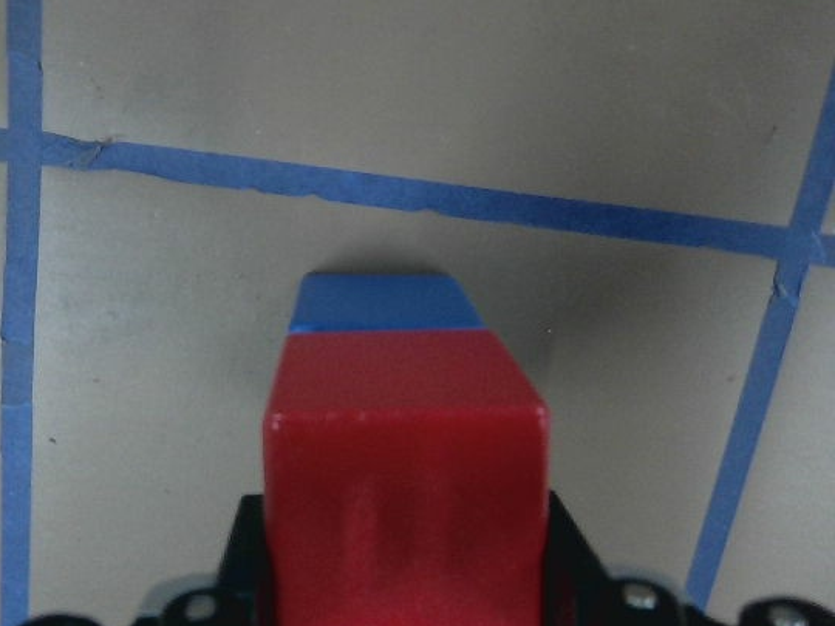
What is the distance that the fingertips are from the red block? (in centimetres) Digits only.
4.4
